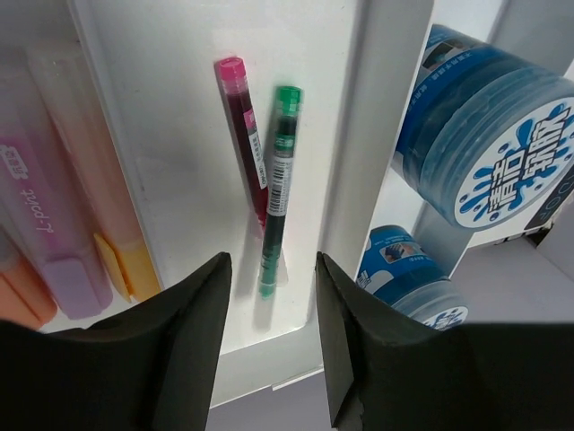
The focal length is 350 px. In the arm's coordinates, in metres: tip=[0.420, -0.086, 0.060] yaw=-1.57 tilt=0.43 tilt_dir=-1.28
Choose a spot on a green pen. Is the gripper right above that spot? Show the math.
Green pen: pixel (290, 96)
Where the gripper would land: (240, 197)
Error right in the image ≈ 0.025 m
Error up in the image ≈ 0.050 m
Image right, in the arm's axes = (cos(yaw), sin(yaw)) = (cos(-1.57), sin(-1.57)) = (0.001, -1.000)
Image up, in the arm's axes = (-sin(yaw), cos(yaw)) = (1.000, 0.001)
Move = error right × image right + error up × image up = 0.025 × (0.001, -1.000) + 0.050 × (1.000, 0.001) = (0.050, -0.025) m
Goal = tip + move = (0.420, -0.086) + (0.050, -0.025) = (0.470, -0.111) m
Length of the move = √(0.050² + (-0.025)²) = 0.056 m
Lined up (within 0.02 m)? 0.056 ≥ 0.02, so no
